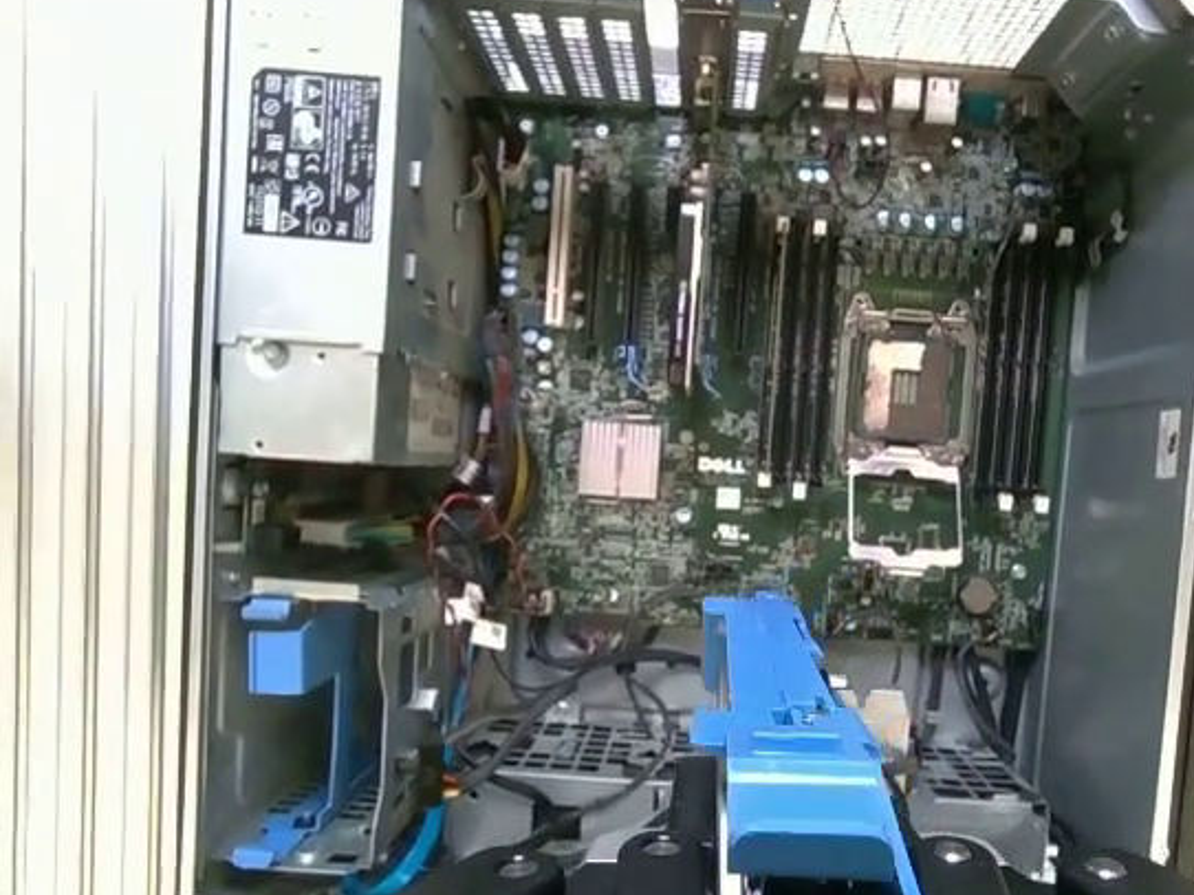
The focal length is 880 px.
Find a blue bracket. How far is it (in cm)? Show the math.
Location: (809, 816)
Opposite edges: (727, 822), (889, 794)
Apparent size = sqrt((889 - 727)^2 + (822 - 794)^2) = 164 px
Actual size ≈ 2.1 cm
Depth = focal length * actual size / apparent size = 880 * 2.1 / 164 = 11.3 cm
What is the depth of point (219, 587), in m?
0.36
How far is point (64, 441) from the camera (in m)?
0.52
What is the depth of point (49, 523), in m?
0.52
